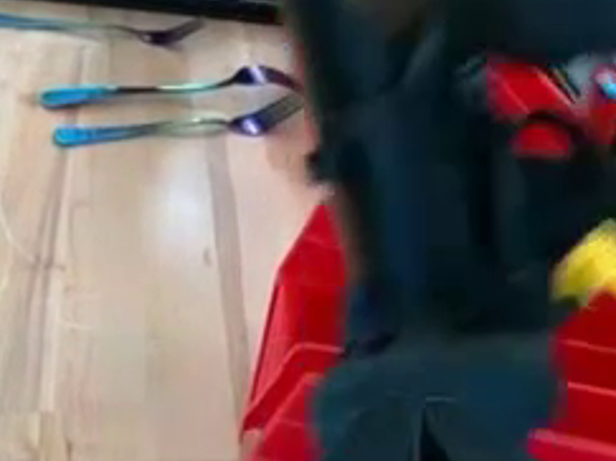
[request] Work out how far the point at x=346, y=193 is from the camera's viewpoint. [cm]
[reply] 24 centimeters
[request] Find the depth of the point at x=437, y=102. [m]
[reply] 0.23 meters
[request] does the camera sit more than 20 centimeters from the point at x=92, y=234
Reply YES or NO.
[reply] YES
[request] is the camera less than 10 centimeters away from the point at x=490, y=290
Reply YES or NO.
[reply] NO
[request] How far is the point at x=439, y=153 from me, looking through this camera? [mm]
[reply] 229 millimeters
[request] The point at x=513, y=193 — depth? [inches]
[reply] 9 inches
